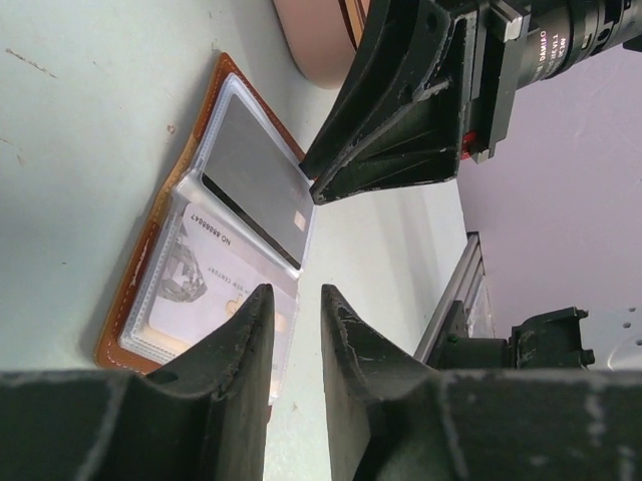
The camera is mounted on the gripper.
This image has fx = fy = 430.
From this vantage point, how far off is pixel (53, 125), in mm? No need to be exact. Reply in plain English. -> I'd say 139mm.
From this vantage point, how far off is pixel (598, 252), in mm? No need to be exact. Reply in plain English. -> I'd say 672mm.
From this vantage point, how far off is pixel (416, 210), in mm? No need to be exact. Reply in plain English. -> I'd say 474mm.
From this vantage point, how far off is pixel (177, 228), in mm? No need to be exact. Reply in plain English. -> I'd say 168mm.
